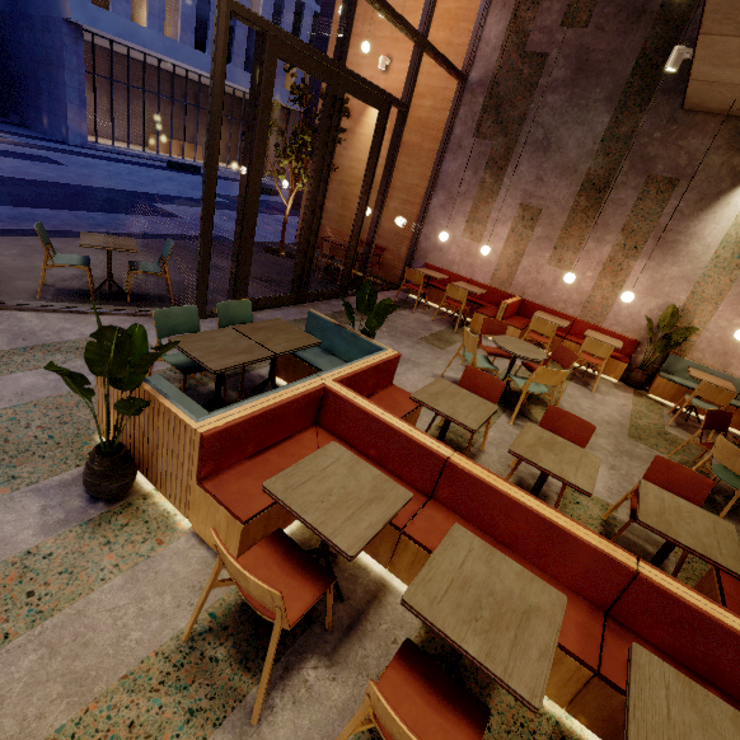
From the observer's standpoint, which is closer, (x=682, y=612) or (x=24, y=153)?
(x=682, y=612)

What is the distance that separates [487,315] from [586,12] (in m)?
5.59

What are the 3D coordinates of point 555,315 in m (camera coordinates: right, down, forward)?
(3.92, -1.15, 8.69)

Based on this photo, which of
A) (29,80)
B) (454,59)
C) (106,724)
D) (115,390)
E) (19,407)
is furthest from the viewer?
(29,80)

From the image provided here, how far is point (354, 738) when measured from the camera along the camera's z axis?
1.97 m

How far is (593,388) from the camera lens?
7329 millimetres

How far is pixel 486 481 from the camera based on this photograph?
2.72m

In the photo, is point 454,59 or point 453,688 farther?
point 454,59

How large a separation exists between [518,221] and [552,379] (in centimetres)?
496

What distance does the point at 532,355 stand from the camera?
554 cm

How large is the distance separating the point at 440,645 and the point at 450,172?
30.4ft

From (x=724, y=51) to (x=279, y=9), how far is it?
40.7 metres

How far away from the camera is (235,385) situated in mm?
4443

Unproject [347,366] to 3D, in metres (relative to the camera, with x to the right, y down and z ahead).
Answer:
(-0.20, -0.03, 3.72)

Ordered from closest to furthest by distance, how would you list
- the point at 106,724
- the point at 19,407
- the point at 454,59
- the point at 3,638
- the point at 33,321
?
the point at 106,724 < the point at 3,638 < the point at 19,407 < the point at 33,321 < the point at 454,59

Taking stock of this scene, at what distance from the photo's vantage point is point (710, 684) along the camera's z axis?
7.32ft

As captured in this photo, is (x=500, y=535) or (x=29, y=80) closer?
(x=500, y=535)

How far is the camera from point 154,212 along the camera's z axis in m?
12.9

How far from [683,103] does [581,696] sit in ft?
27.9

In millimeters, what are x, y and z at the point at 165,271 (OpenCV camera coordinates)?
(-3091, -1493, 6093)

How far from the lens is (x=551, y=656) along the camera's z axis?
1.78 metres

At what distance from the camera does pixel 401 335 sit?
728 cm

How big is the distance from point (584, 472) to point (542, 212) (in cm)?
688
